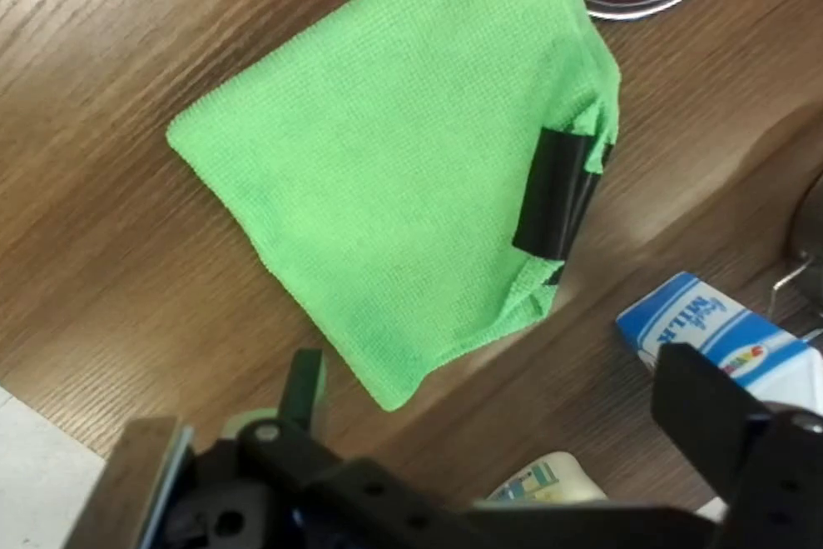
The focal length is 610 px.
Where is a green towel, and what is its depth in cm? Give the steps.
Location: (359, 147)
Edges: (272, 273), (609, 52)
Span in pixels = sqrt((609 - 272)^2 + (273 - 52)^2) = 403 px
True span ≈ 15.8 cm
Depth = focal length * true span / span in pixels = 610 * 15.8 / 403 = 23.9 cm
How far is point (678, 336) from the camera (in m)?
0.245
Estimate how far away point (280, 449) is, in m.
0.109
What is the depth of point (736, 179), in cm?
27.1
